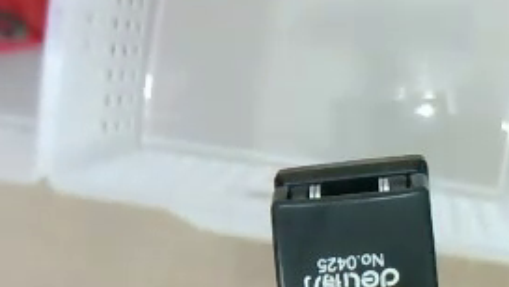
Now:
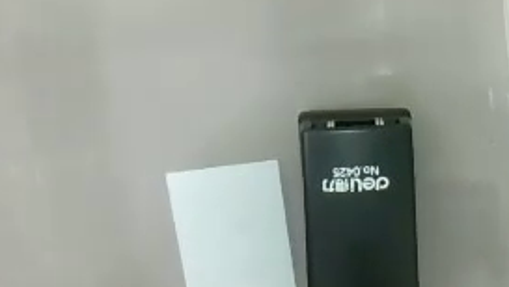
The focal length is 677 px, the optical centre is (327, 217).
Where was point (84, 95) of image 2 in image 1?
out of view
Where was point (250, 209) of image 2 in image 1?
out of view
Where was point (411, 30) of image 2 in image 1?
out of view
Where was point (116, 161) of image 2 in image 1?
out of view
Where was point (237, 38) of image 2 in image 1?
out of view
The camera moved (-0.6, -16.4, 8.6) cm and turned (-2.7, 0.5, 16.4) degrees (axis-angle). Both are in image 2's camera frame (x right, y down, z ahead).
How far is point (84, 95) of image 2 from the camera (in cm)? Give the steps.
In image 1: out of view, so can't triangulate
Depth ≈ 19.9 cm
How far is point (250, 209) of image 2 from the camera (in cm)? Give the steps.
In image 1: out of view, so can't triangulate
Depth ≈ 20.7 cm
